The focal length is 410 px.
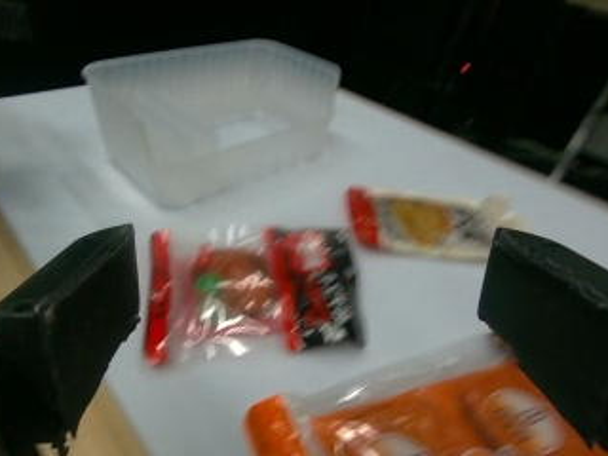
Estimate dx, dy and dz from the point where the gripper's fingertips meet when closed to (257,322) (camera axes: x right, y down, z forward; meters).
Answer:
(-0.029, 0.055, 0.154)

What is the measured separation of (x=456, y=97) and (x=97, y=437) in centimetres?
215.6

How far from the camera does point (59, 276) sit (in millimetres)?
64

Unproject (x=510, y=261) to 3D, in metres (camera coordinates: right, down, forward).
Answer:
(0.040, 0.007, 0.085)

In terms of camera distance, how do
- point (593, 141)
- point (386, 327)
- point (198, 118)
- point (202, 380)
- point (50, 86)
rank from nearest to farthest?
point (202, 380) < point (386, 327) < point (198, 118) < point (50, 86) < point (593, 141)

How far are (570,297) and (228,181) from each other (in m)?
0.344

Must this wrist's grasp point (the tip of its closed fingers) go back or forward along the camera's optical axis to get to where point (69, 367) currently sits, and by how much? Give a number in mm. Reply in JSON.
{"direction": "back", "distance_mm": 51}

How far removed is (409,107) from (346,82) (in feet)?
0.920

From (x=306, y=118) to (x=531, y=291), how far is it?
0.432 meters

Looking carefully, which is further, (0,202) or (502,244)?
(0,202)

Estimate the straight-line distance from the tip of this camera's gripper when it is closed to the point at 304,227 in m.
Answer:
0.261

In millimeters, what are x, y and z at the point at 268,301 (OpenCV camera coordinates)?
(-24, 49, 275)

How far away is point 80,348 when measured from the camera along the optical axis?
0.065m

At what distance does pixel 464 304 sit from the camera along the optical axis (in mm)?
326

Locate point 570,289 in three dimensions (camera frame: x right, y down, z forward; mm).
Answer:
(44, 10, 72)

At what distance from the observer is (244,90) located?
51.6cm

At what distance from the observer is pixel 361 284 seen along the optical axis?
32.6 cm

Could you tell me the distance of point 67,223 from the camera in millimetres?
329

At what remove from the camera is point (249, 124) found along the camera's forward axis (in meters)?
0.524

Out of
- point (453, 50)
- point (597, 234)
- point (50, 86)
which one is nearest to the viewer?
point (597, 234)

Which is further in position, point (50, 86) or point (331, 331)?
point (50, 86)

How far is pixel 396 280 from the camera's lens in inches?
13.23

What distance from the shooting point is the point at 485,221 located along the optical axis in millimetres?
403

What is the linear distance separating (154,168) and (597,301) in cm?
31.7

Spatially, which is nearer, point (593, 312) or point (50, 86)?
point (593, 312)

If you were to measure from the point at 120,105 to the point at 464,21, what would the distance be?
1.844 meters

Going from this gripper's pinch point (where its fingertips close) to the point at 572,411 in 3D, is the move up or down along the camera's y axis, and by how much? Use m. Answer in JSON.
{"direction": "down", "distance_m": 0.025}
